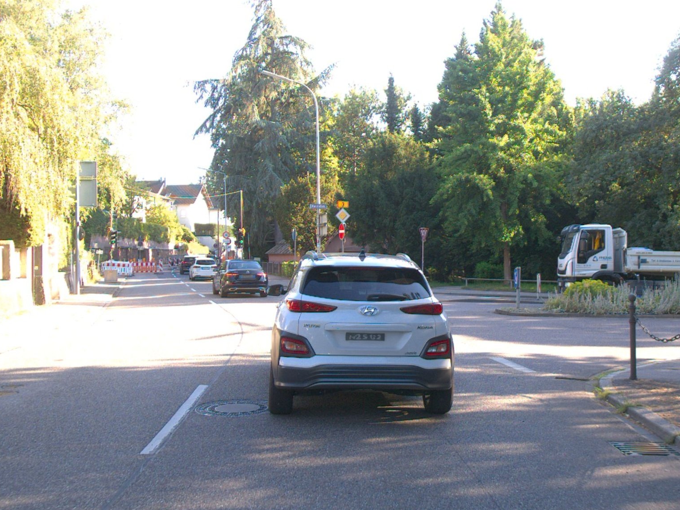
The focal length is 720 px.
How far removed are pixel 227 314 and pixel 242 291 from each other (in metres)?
7.98

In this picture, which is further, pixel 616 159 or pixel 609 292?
pixel 616 159

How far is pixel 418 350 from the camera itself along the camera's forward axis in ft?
20.9

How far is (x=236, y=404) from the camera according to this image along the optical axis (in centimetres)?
749

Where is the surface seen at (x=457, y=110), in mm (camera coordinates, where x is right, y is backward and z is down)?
(6177, -37723, -7255)

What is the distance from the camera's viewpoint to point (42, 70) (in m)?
16.1

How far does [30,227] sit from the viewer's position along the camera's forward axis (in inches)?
799

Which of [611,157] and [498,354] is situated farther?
[611,157]

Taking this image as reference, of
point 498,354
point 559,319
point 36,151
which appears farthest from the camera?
point 559,319

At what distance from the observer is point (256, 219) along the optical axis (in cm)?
6653

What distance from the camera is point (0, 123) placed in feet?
50.3

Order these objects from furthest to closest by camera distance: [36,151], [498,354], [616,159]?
[616,159] > [36,151] > [498,354]

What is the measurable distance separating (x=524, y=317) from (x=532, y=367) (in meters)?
9.00

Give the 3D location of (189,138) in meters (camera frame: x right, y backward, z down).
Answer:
(-14.18, -68.90, -10.46)

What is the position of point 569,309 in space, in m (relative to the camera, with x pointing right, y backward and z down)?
(6.73, -20.91, 1.53)

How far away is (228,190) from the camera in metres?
66.5

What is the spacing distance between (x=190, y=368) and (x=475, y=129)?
1253 inches

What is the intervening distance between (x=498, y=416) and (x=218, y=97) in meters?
62.5

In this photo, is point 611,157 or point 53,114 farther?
point 611,157

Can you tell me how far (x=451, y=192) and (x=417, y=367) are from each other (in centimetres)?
3566

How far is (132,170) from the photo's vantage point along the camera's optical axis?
3776 centimetres

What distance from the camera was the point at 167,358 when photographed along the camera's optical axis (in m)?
10.9

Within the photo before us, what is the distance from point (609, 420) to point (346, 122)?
73.3m
